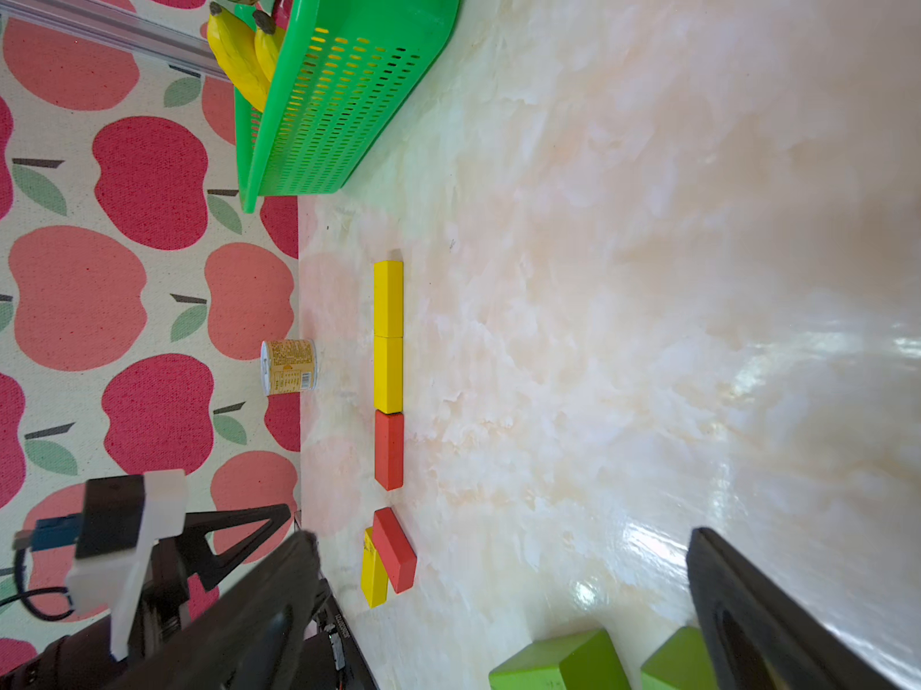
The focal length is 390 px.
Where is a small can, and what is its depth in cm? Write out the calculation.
Location: (289, 363)
Edge pixels: (287, 340), (290, 392)
Apparent size = √((290 - 287)² + (392 - 340)²) = 52 px
Physical size ≈ 7.2 cm
Depth = focal length × physical size / apparent size = 390 × 7.2 / 52 = 54.0 cm
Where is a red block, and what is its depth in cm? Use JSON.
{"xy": [389, 540], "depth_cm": 32.9}
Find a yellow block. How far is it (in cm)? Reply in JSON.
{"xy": [389, 269], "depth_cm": 32.4}
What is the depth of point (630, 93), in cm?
15.6
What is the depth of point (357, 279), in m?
0.427
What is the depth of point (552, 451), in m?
0.192
